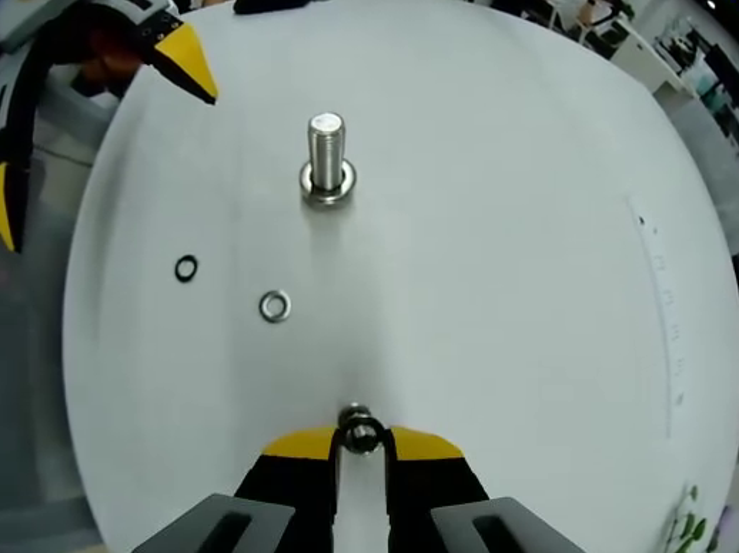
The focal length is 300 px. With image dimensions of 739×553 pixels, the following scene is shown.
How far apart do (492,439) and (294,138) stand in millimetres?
255

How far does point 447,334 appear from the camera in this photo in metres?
0.179

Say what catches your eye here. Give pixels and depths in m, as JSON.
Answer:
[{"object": "darker washer", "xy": [186, 270], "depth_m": 0.172}, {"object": "silver steel washer", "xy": [274, 305], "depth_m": 0.172}]

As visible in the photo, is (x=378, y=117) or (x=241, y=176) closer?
(x=241, y=176)

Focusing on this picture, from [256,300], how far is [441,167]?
0.536 ft

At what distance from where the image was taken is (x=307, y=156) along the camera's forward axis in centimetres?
20.8

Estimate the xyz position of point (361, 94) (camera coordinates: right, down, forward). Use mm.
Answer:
(-5, -162, 235)

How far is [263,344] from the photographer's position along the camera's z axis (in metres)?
0.165

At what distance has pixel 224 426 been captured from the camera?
5.79 inches

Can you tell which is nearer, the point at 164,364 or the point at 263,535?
the point at 263,535

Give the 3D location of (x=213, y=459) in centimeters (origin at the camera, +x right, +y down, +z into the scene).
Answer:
(-9.3, 10.9, 13.9)

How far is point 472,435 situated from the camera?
162mm

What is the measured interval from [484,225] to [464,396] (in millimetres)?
118

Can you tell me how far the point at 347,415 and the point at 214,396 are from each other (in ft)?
0.262

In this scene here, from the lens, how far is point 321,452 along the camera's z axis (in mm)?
78

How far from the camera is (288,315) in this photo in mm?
172

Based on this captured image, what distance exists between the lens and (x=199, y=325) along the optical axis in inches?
6.42

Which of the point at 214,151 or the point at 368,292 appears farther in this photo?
the point at 214,151
